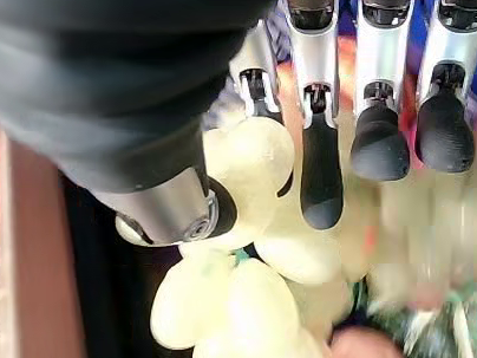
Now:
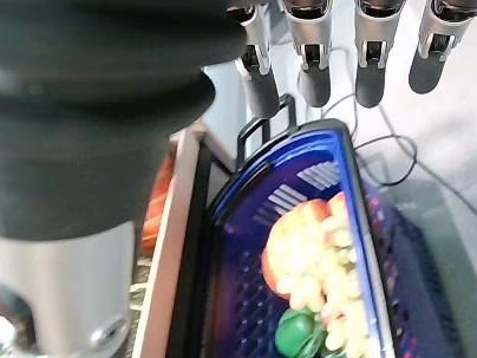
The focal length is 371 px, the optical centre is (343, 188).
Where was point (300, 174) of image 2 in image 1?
hidden
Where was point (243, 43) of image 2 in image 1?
on the gripper
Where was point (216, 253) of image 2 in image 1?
hidden
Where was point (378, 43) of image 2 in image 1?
moved
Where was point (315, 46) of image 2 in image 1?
moved
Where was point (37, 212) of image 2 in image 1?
on the gripper
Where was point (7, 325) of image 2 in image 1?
on the gripper
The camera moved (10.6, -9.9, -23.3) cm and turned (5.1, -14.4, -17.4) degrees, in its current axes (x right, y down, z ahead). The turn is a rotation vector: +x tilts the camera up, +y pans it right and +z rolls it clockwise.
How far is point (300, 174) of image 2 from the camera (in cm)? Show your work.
Same point in image 1: hidden, so can't triangulate
Estimated depth: about 62.9 cm
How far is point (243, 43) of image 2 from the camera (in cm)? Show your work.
Same point in image 1: it moves with the camera, so can't triangulate
Estimated depth: about 6.6 cm
